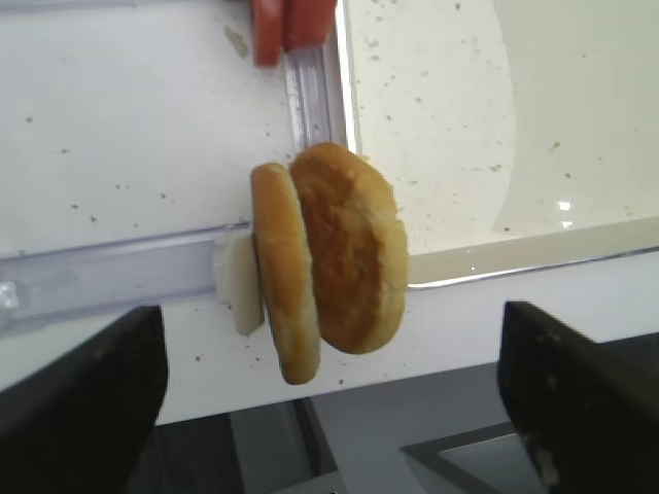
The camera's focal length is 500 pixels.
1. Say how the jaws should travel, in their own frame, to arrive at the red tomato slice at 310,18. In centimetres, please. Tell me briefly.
1 centimeter to the left, 7 centimeters up and 9 centimeters forward, relative to the hand.
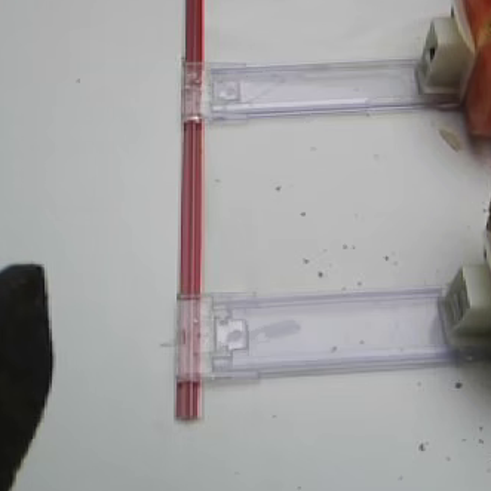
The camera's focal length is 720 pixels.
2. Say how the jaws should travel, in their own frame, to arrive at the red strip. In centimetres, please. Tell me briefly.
4 centimeters to the left, 15 centimeters down and 15 centimeters forward, relative to the hand.
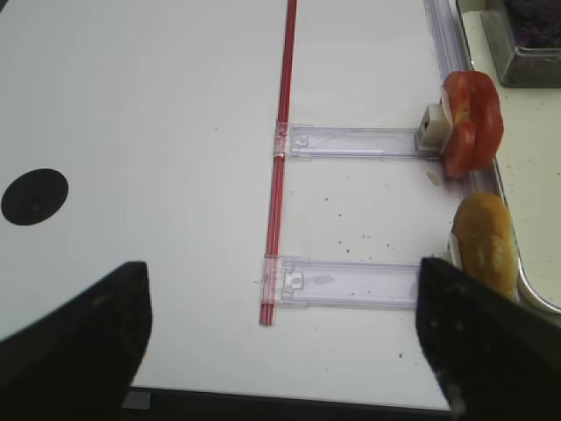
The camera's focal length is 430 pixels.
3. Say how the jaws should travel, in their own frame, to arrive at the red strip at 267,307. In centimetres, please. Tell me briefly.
1 centimeter to the left, 13 centimeters down and 17 centimeters forward, relative to the hand.
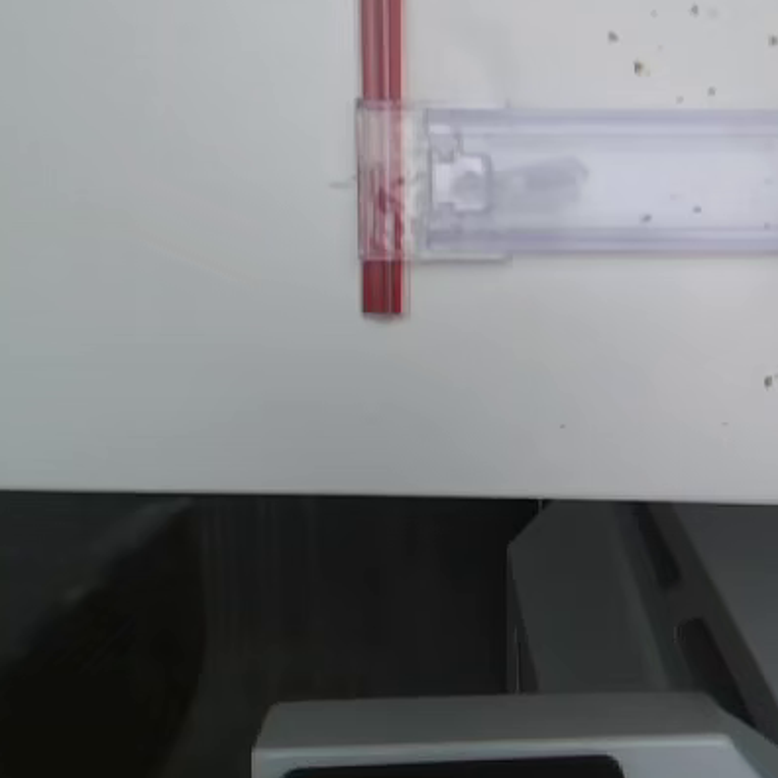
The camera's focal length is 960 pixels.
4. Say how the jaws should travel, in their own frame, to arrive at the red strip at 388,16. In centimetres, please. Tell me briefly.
3 centimeters to the left, 6 centimeters up and 14 centimeters forward, relative to the hand.
